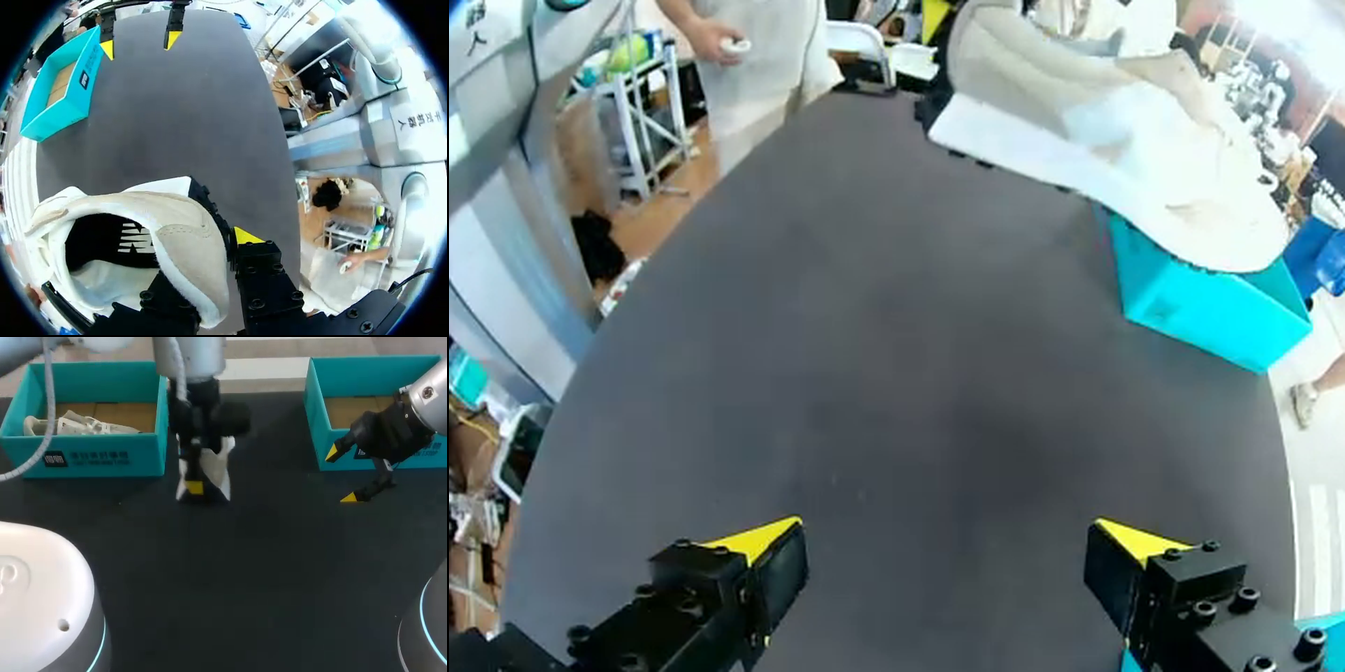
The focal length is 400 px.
Of point [1005, 312] and the held shoe at [1111, 107], the more remote from the camera is point [1005, 312].
Seen from the camera, point [987, 154] lies at a depth of 204 mm.
The actual distance between point [987, 154] and the held shoe at [1111, 107] is close to 76 mm.
Seen from the camera, of point [737, 424] and point [1020, 372] the further one is point [1020, 372].
Relative to the camera, point [618, 331] sits at a depth of 394 mm.
Along the camera's viewing axis, point [1153, 248] is 425 mm out.
